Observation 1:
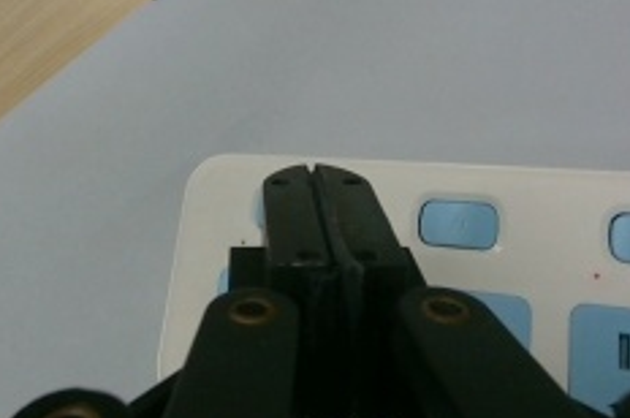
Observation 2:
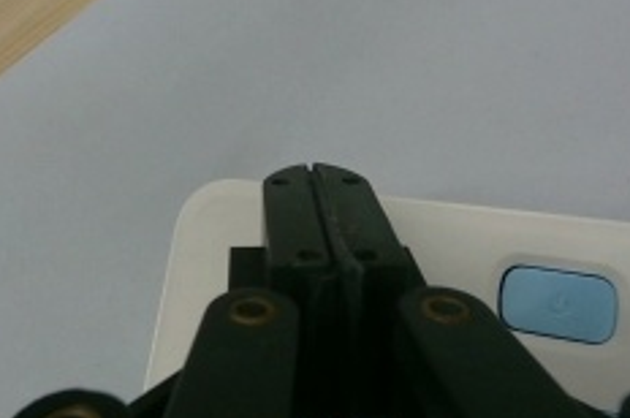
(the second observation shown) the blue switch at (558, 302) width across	0.4 inches
